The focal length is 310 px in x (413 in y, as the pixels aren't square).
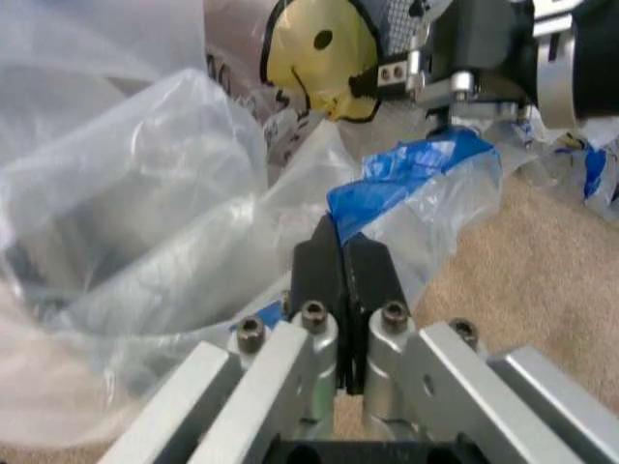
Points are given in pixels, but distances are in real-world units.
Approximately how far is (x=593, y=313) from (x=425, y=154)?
618 mm

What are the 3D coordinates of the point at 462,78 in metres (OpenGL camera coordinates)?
(0.072, 0.055, -0.148)

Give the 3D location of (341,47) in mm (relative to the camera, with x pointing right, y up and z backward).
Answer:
(23, 100, -224)

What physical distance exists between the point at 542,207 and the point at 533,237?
0.079 m

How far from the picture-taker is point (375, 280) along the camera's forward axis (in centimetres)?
10.2

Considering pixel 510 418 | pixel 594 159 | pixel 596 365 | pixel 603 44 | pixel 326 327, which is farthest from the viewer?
pixel 594 159

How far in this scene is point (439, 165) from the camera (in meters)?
0.158

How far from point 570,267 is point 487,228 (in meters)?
0.154

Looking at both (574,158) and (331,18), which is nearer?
(331,18)

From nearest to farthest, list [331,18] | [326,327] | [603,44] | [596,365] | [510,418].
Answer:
[510,418]
[326,327]
[603,44]
[331,18]
[596,365]

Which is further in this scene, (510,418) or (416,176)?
(416,176)

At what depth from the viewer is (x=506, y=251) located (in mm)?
622

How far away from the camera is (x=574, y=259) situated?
0.619 meters

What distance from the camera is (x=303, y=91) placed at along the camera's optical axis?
0.233 meters

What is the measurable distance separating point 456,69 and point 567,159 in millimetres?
703

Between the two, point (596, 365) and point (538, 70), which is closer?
point (538, 70)

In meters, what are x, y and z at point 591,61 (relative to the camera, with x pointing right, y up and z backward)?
(0.113, 0.053, -0.127)

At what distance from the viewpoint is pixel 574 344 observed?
1.750 ft

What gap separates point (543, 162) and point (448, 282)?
1.151ft

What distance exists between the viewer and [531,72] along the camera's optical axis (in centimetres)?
14.2

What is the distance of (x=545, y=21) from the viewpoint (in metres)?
0.132

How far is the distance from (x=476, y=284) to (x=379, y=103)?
0.457m

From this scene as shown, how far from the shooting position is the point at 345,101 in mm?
245
